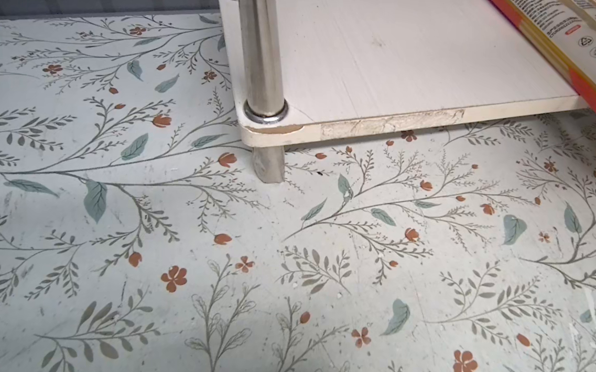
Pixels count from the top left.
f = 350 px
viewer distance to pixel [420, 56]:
30.4 cm
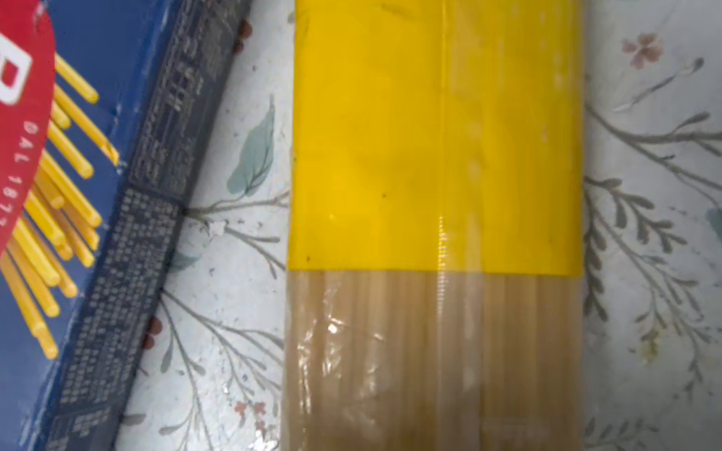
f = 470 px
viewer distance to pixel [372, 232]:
12.1 cm
